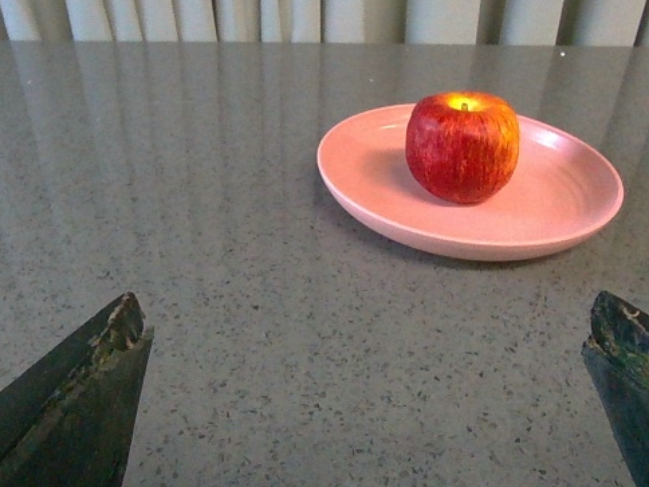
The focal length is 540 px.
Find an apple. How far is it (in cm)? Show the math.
Location: (460, 145)
Endpoints: (405, 148), (519, 148)
Apparent size = 519 - 405 = 114 px
Actual size ≈ 6.9 cm
Depth = focal length * actual size / apparent size = 540 * 6.9 / 114 = 32.7 cm
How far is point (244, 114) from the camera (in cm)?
49.7
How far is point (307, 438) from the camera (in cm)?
20.8
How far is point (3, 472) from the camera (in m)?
0.061
